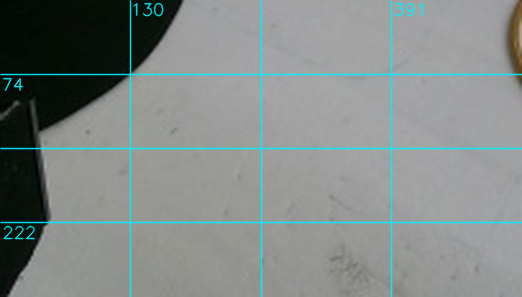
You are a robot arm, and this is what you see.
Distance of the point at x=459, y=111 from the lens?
About 0.278 m.
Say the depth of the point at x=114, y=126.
Approximately 0.280 m.
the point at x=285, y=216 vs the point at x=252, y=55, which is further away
The point at x=252, y=55 is farther.
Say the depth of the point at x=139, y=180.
The camera is 0.263 m from the point at x=139, y=180.
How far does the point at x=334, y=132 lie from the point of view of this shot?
About 0.275 m from the camera.
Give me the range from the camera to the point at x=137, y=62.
0.302 m.
